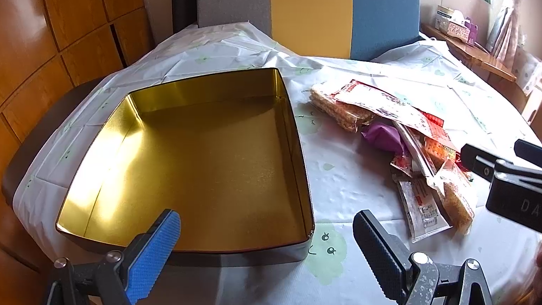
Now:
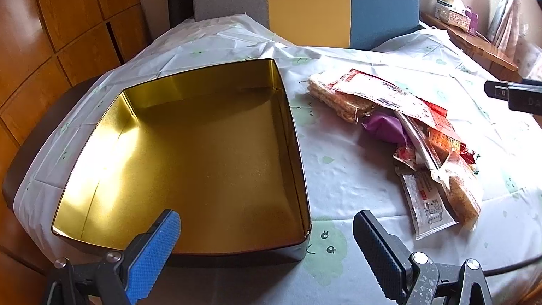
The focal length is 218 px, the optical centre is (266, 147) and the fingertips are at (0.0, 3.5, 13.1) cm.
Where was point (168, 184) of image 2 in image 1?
[175, 187]
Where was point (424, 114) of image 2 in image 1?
[421, 124]
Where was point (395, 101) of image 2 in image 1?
[394, 111]
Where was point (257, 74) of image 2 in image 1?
[261, 82]
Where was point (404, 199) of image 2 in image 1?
[400, 204]
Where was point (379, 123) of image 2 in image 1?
[378, 132]
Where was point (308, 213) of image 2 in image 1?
[311, 215]
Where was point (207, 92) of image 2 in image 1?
[212, 98]
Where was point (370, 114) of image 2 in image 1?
[370, 123]
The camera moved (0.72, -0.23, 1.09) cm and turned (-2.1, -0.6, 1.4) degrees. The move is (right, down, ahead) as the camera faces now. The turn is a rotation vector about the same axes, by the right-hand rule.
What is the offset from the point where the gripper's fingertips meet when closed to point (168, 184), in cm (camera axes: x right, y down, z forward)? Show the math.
In image 1: (175, 187)
Lens distortion: too large to triangulate
Depth ≈ 23.4 cm
Right of the camera ≈ -11.4 cm
Down from the camera ≈ 4.3 cm
From the fingertips = (right, down, depth) - fingertips = (-11.4, 4.3, 23.4) - (0.0, 3.5, 13.1) = (-11.4, 0.8, 10.3) cm
If I closed now, would that point be between the fingertips? no
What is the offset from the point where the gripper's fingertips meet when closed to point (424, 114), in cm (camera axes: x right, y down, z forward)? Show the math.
In image 1: (421, 124)
Lens distortion: too large to triangulate
Depth ≈ 23.8 cm
Right of the camera ≈ 21.7 cm
Down from the camera ≈ -4.6 cm
From the fingertips = (right, down, depth) - fingertips = (21.7, -4.6, 23.8) - (0.0, 3.5, 13.1) = (21.7, -8.1, 10.7) cm
If I closed now, would that point be between the fingertips? no
